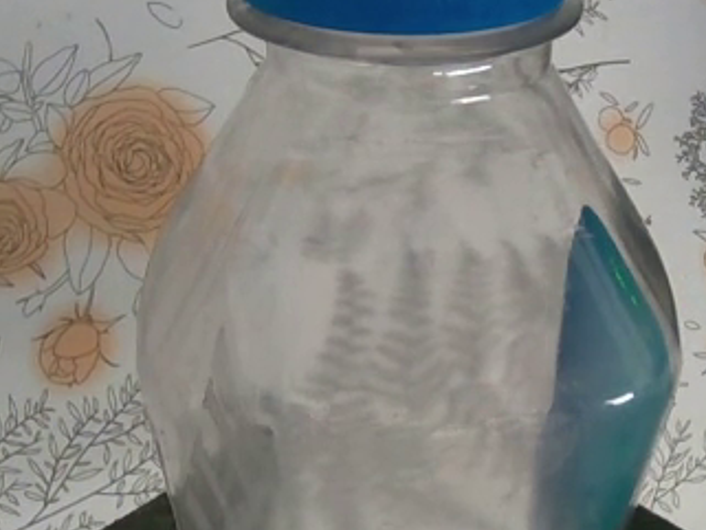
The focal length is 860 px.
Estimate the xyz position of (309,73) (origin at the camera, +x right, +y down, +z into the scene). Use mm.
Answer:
(-4, -18, 82)

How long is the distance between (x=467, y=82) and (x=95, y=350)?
197 mm

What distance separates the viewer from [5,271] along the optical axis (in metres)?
0.249

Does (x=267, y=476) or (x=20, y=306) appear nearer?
(x=267, y=476)

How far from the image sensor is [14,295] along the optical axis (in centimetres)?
24.9

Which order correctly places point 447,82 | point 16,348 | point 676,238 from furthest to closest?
point 676,238 → point 16,348 → point 447,82

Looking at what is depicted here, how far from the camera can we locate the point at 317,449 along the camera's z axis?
3.16 inches

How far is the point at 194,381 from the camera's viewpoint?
0.085m

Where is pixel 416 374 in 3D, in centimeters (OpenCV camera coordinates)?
(0.6, 1.0, 7.8)

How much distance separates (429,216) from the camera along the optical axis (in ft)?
0.261

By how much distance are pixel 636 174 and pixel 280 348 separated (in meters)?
0.230

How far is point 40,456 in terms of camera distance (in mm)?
250

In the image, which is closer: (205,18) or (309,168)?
(309,168)

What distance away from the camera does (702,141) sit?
0.946 feet

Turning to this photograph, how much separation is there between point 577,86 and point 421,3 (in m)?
0.218

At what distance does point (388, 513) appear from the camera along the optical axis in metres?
0.081

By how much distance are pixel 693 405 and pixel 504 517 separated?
0.755ft

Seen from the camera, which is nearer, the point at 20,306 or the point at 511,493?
the point at 511,493

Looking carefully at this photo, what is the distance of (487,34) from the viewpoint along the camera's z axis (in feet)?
0.257

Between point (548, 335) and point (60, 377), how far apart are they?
20.2 centimetres

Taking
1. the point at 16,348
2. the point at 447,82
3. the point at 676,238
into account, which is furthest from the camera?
the point at 676,238

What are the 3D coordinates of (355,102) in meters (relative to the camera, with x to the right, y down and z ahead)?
(0.000, -0.015, 0.081)
